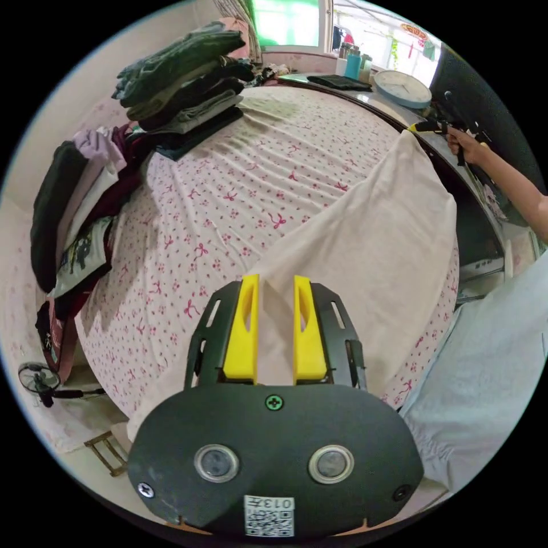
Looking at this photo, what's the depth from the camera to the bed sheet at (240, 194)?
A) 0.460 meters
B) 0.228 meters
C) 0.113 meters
B)
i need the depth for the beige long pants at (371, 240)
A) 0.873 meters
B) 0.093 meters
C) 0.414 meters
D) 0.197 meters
D)
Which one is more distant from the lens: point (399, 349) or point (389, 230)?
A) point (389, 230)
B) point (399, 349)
A)
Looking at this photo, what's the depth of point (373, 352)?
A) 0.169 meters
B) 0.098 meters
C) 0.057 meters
A)
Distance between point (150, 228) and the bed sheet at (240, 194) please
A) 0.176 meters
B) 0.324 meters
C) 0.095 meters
A)
